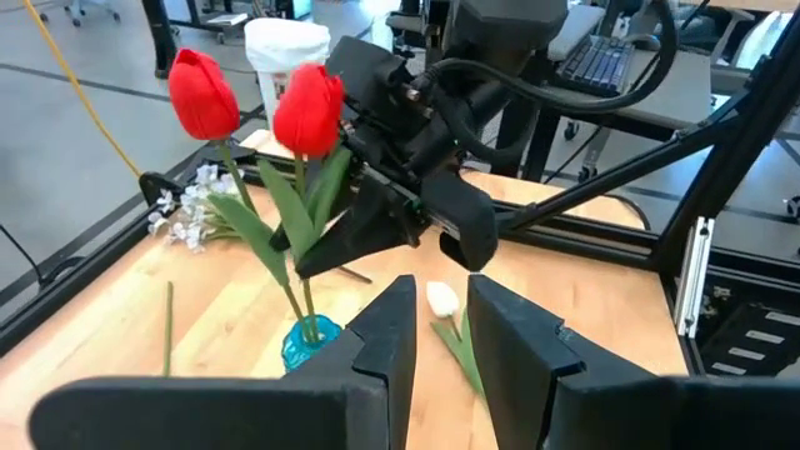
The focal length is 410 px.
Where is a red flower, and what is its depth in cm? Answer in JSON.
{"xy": [201, 94], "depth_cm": 20.4}
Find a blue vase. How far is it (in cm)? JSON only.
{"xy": [295, 344], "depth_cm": 31.9}
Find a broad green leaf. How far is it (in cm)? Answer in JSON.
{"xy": [243, 219], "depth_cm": 26.0}
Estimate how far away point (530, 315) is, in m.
0.080
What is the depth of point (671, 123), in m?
0.893
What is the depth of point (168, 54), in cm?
302.0
